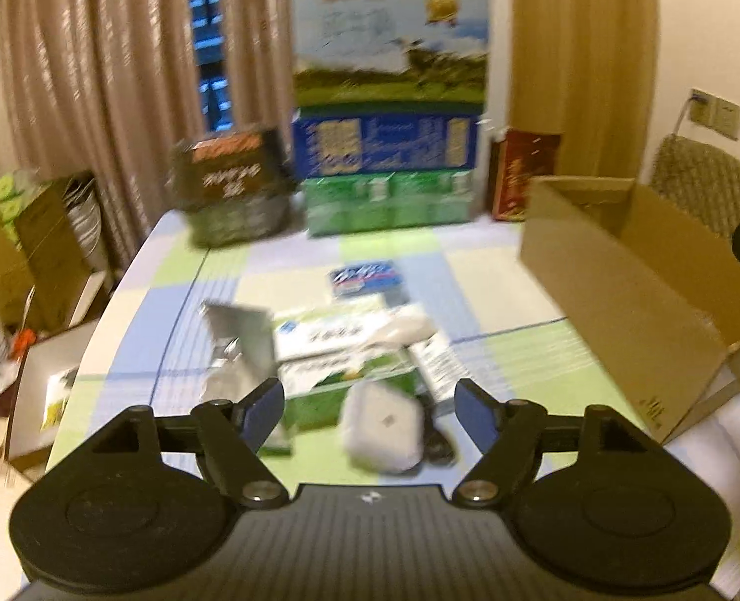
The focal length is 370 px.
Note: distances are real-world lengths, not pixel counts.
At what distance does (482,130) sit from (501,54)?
1.073 ft

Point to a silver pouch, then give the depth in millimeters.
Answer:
(239,337), 323 millimeters

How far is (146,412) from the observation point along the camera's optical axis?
0.08 m

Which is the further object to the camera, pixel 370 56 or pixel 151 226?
pixel 151 226

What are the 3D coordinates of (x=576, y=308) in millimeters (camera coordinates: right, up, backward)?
(236, -10, -376)

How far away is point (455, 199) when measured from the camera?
1.821 feet

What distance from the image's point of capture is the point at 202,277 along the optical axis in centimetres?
48.9

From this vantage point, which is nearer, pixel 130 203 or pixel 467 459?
pixel 467 459

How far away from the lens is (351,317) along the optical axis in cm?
38.2

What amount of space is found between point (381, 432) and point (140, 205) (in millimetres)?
1553

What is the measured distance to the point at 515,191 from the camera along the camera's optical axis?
21.64 inches

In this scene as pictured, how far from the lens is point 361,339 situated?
14.07 inches

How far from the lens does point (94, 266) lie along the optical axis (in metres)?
1.20

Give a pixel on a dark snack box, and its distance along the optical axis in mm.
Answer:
[229,178], 479 mm

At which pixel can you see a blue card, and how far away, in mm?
(366, 277), 426 mm

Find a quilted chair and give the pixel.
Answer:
(710, 188)

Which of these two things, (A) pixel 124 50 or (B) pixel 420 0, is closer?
(B) pixel 420 0

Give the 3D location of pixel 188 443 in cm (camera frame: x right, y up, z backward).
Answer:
(-4.9, -3.9, -8.6)

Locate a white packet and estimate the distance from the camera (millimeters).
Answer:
(323,334), 363 millimeters

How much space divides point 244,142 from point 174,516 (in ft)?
1.68

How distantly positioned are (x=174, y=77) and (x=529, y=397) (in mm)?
1556

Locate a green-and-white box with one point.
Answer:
[348,376]

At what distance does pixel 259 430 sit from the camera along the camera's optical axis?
109 millimetres
